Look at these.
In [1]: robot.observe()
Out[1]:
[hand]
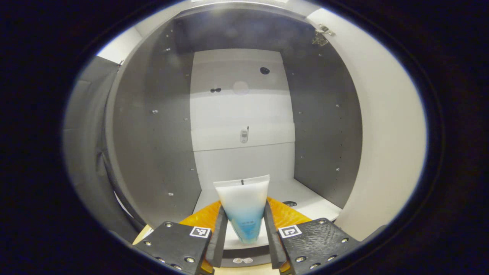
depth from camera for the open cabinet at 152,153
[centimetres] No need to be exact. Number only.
15
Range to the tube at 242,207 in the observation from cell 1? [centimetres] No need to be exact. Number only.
10
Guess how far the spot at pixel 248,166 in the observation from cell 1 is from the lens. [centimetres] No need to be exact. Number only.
43
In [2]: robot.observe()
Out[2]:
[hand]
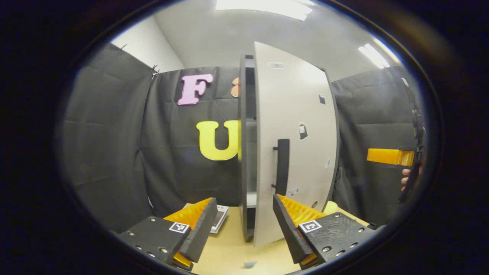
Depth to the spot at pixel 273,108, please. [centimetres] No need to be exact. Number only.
33
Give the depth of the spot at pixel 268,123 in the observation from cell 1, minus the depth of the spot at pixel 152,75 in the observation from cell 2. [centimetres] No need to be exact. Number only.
-40
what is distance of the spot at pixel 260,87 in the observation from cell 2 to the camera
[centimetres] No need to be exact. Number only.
31
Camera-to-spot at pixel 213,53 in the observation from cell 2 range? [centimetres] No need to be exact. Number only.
195
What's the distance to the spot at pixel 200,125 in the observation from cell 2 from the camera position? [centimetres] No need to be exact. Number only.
91
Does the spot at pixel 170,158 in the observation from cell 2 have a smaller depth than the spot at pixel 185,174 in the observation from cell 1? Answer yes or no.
No
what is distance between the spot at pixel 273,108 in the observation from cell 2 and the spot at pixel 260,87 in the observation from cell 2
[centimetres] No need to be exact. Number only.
8
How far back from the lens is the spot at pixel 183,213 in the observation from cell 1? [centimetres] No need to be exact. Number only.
21
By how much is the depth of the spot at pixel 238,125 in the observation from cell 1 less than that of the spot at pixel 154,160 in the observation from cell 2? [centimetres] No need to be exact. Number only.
39
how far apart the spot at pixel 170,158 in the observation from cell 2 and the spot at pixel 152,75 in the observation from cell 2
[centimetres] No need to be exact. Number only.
101
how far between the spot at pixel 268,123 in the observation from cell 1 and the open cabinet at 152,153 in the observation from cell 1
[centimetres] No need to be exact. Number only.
37
